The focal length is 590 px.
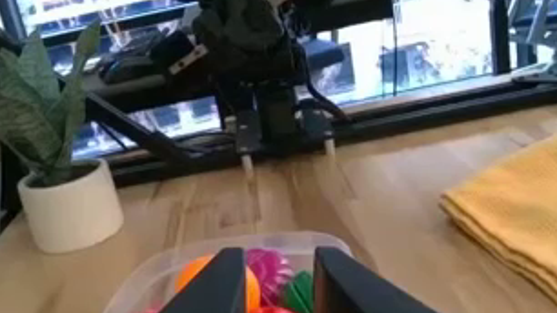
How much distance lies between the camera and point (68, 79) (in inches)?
24.25

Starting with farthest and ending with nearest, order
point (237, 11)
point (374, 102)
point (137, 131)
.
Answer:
point (374, 102), point (137, 131), point (237, 11)

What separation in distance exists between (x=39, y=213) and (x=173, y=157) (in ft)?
0.722

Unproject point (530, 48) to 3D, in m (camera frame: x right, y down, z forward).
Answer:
(1.403, -0.606, 3.491)

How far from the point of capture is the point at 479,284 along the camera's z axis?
449 mm

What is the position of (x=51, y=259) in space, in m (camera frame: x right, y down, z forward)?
(-0.244, 0.110, 0.613)

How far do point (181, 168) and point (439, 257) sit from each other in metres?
0.405

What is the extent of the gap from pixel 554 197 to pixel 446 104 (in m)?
0.333

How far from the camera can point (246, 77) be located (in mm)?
603

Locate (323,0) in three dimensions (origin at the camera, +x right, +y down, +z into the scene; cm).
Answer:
(4.1, -15.0, 58.5)

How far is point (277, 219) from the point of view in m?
0.619

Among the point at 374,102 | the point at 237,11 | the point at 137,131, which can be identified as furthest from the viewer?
the point at 374,102

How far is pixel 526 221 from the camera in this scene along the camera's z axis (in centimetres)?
50.0

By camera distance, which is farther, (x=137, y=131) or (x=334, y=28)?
(x=137, y=131)

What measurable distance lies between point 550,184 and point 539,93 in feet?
1.048

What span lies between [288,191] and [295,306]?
1.004 ft

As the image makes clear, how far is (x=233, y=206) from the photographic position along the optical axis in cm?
67.0

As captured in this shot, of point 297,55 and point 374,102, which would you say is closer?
point 297,55

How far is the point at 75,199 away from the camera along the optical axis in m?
0.609

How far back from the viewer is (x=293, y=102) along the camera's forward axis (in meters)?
0.761

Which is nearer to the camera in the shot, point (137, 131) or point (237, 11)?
point (237, 11)

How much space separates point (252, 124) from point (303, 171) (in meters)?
0.128

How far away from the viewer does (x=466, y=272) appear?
0.467 metres
